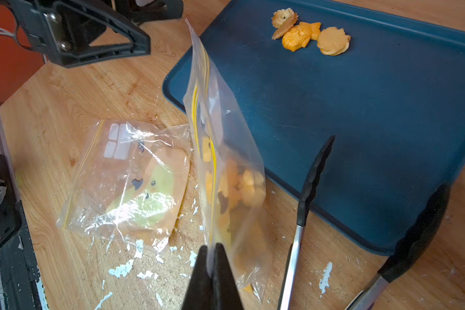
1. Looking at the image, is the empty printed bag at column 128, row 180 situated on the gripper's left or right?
The answer is left.
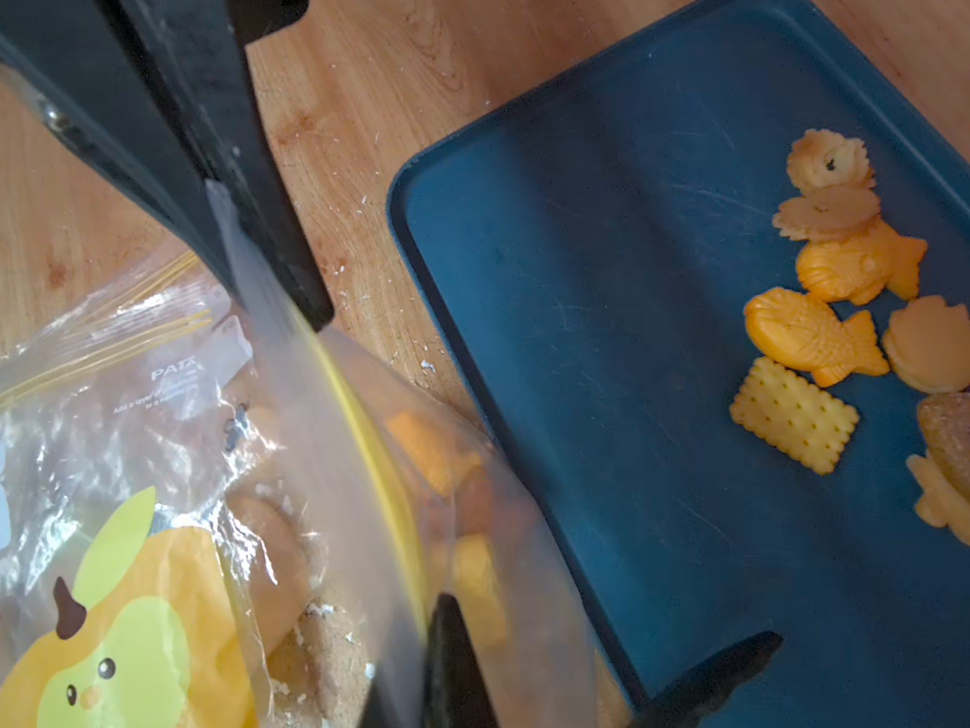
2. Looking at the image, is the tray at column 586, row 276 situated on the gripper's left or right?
The answer is right.
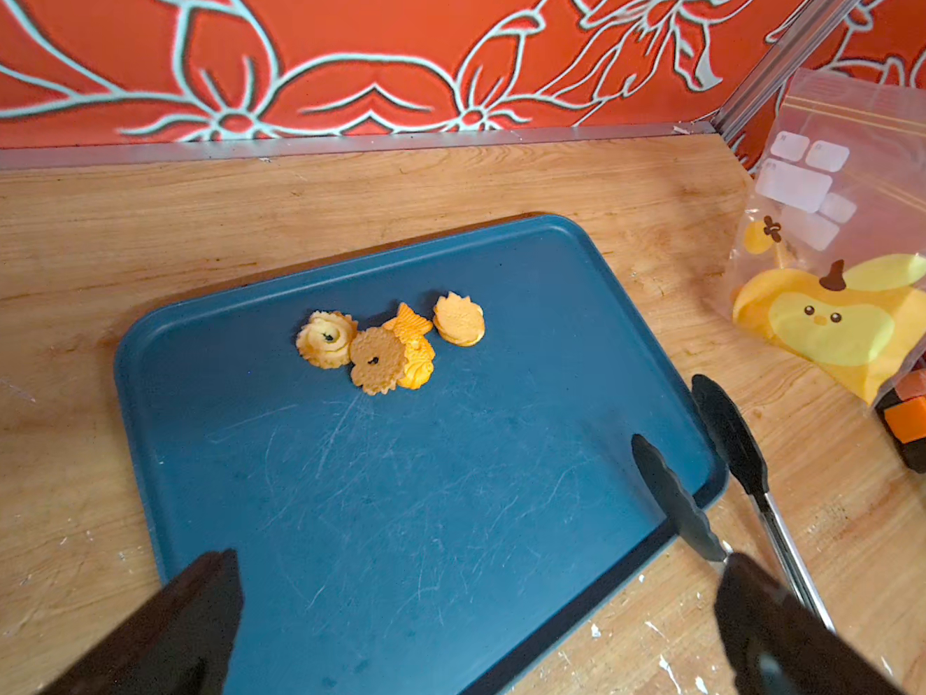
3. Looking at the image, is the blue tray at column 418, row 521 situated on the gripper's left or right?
The answer is left.
